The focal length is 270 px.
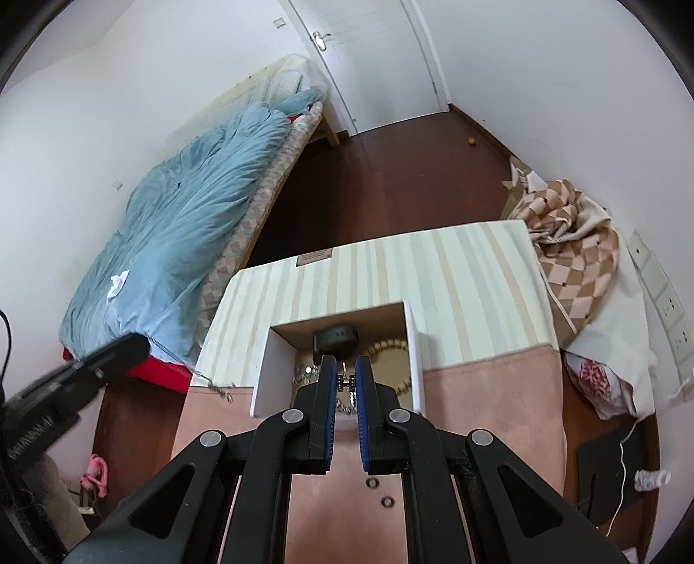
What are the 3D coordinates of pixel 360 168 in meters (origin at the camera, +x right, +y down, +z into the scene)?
(0.099, -0.829, 1.616)

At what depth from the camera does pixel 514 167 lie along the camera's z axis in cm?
72.8

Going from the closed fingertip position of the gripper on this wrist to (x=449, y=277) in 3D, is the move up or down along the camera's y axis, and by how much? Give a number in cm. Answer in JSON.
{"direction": "up", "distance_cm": 6.1}

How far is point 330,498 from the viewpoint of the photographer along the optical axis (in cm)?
23.7

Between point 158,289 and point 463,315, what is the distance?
1.834ft

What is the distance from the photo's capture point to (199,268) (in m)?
0.56

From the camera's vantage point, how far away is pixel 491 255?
346mm

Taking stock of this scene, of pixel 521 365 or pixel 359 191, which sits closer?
pixel 521 365

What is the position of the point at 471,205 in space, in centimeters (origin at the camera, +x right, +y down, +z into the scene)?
(56.5, -40.0, 105.2)

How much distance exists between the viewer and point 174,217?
0.68 metres

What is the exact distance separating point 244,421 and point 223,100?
2.42m

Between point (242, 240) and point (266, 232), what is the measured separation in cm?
88.7

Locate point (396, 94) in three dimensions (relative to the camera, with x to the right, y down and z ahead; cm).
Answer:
(42.9, -167.4, 173.6)

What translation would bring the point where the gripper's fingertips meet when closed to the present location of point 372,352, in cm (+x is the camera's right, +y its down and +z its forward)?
(3.3, 3.5, 19.8)

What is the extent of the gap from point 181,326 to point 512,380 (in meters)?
0.58

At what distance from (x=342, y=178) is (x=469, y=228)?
1.40 metres

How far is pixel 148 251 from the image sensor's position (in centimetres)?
51.5

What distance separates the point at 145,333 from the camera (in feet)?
1.45

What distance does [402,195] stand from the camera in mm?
1271

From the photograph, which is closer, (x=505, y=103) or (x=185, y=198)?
(x=185, y=198)

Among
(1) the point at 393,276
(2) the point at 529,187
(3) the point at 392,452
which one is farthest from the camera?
(2) the point at 529,187

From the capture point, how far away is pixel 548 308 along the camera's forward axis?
0.922 ft

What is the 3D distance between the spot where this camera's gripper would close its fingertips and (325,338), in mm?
181

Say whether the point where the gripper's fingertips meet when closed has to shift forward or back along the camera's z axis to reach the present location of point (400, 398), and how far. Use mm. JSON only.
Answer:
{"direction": "forward", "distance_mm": 153}

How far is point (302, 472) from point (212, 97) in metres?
2.64

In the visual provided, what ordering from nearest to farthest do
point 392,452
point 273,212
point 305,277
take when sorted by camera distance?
point 392,452 → point 305,277 → point 273,212
